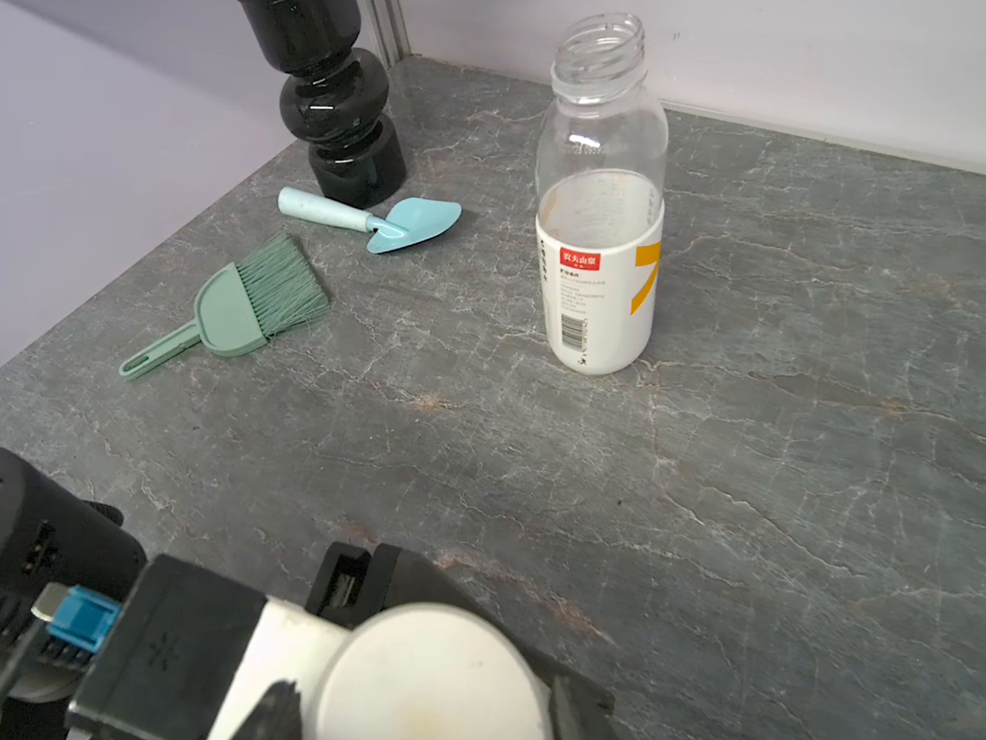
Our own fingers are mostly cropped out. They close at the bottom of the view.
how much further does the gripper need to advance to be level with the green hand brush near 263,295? about 16.5 in
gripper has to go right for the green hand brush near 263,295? no
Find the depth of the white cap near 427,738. about 3.1 in
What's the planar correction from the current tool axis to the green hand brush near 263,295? left 5.7 in, then down 1.6 in
